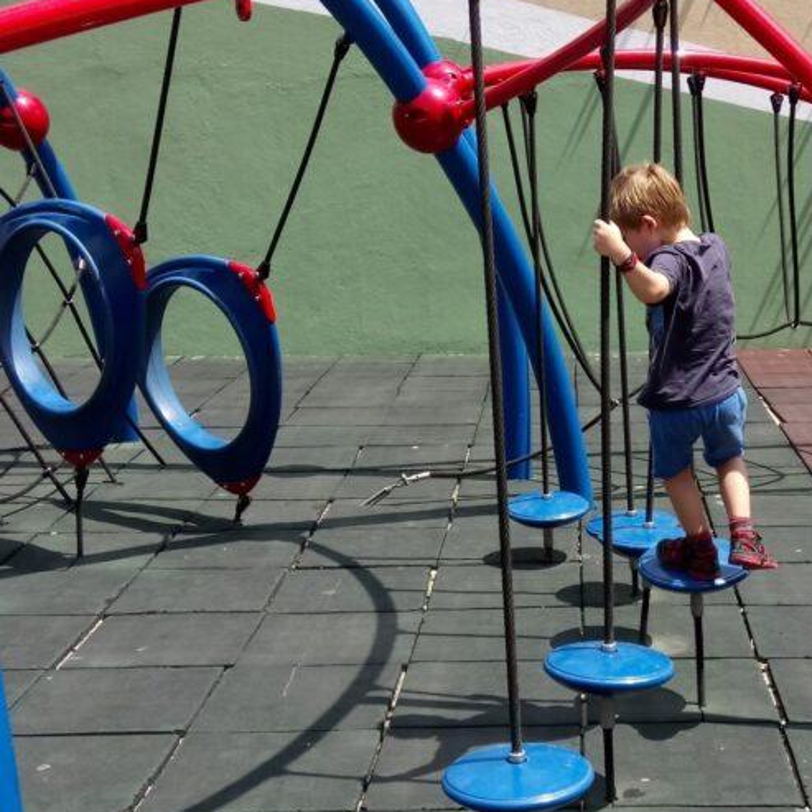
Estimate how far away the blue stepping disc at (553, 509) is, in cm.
486.3
